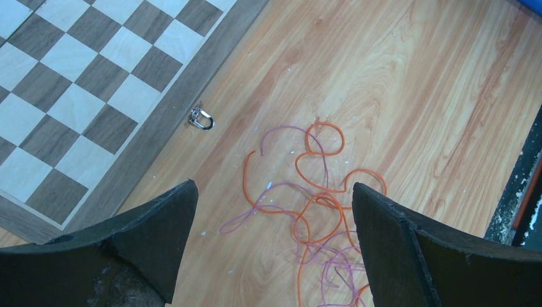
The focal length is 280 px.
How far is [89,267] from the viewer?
63mm

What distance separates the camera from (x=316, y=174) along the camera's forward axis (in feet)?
0.856

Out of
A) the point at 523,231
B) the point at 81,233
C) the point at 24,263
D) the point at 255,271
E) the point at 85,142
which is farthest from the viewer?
the point at 523,231

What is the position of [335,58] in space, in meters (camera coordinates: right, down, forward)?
(0.061, -0.100, 0.283)

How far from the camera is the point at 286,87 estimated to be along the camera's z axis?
0.269 meters

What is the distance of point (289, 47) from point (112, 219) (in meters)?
0.236

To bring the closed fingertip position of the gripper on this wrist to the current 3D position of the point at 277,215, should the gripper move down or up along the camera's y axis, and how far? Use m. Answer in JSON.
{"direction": "down", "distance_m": 0.036}

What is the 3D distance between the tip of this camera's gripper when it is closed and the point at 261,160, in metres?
0.107

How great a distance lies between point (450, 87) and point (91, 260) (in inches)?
13.59

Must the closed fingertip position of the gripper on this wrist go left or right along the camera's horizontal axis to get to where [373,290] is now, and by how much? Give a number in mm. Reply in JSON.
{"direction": "right", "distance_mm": 43}

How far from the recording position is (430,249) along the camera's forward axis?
0.075 m

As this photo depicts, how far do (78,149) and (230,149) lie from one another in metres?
0.118

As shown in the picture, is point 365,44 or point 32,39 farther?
point 365,44

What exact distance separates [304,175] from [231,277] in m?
0.110

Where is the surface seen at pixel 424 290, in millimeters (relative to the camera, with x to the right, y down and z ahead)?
(42, 38, 78)

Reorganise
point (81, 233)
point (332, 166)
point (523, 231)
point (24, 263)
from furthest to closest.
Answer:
point (523, 231) → point (332, 166) → point (81, 233) → point (24, 263)

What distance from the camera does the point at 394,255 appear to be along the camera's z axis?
97mm

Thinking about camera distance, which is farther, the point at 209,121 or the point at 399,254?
the point at 209,121

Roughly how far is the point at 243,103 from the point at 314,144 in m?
0.077

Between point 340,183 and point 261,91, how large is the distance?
0.379ft

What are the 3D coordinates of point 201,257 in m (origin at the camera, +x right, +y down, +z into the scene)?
(-0.064, 0.086, 0.234)

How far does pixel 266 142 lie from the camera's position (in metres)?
0.258

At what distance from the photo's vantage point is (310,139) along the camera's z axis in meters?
0.265

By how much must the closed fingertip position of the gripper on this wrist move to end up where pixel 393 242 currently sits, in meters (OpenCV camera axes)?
(0.043, 0.013, -0.051)

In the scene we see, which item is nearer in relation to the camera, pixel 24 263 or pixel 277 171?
pixel 24 263

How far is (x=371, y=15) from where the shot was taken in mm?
297

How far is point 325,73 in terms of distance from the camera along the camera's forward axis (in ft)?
0.913
